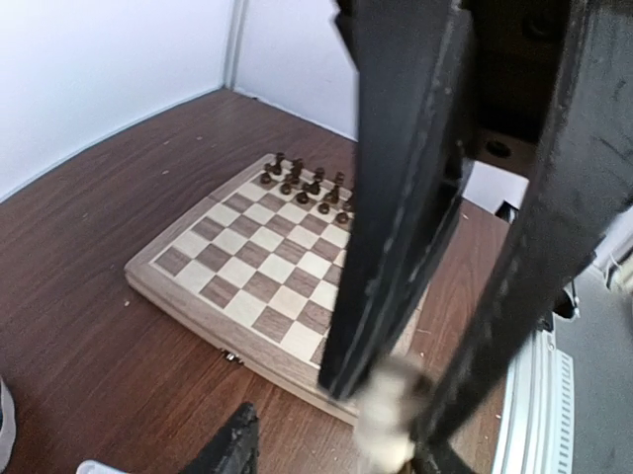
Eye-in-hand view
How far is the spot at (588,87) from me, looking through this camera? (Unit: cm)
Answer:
The depth is 3.2 cm.
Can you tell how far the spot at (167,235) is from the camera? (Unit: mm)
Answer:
Roughly 336 mm.
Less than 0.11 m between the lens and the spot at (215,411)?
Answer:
no
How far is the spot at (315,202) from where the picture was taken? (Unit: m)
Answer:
About 0.438 m.
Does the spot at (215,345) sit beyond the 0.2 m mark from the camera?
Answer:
yes
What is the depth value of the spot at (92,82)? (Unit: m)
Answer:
It's about 0.407 m away.
